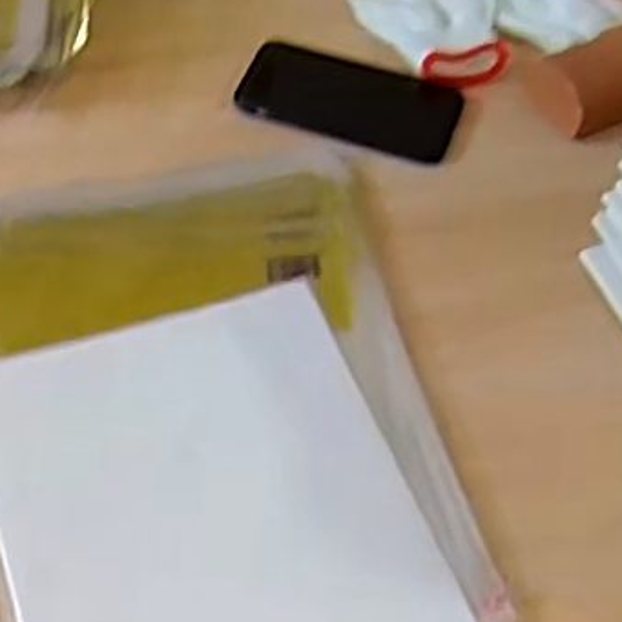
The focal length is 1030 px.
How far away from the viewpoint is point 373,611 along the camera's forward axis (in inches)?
21.71

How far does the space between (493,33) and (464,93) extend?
59 mm

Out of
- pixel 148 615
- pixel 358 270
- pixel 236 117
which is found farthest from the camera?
pixel 236 117

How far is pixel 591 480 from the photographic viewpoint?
564 mm

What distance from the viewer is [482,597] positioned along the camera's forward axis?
0.512 metres

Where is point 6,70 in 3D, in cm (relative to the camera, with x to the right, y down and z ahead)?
(-20.3, -16.0, 69.1)

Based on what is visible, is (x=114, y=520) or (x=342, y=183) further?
(x=342, y=183)

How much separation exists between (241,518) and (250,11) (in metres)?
0.401

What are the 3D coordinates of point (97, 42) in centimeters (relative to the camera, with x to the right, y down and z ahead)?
(-15.2, -19.0, 74.3)

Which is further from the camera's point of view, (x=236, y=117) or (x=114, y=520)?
(x=236, y=117)

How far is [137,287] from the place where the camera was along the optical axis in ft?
2.009

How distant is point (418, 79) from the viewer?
738 mm

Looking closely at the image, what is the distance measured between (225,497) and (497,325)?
190 mm

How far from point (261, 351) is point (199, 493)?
0.285 feet

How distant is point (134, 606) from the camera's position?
546 millimetres

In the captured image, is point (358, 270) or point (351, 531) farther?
point (358, 270)

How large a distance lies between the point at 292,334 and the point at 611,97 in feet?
0.909

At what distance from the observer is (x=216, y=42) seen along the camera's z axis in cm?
75.4

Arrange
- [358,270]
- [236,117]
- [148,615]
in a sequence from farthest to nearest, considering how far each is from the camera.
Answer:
[236,117]
[358,270]
[148,615]

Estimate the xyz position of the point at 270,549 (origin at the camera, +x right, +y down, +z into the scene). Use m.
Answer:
(-0.022, 0.131, 0.561)

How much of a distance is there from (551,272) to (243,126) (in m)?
0.226

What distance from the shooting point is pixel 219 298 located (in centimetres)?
61.1

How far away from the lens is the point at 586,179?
69.2 centimetres
